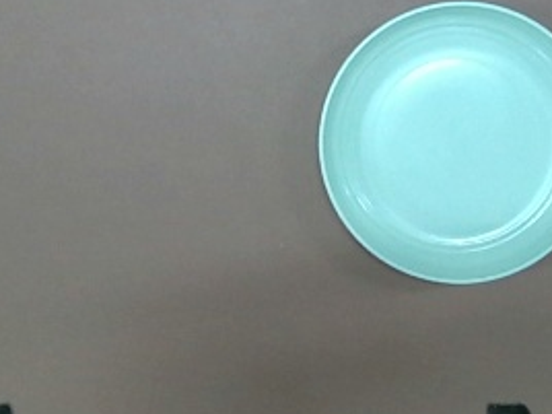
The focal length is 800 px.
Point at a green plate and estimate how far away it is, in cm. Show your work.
Position in the image: (464, 143)
Edge pixels: (461, 3), (461, 283)
Apparent span = 283 - 3 = 280 px
Physical span ≈ 19.8 cm
Depth = focal length * physical span / apparent span = 800 * 19.8 / 280 = 56.6 cm
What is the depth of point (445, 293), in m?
0.587
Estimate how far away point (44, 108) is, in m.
0.590
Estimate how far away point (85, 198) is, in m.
0.592
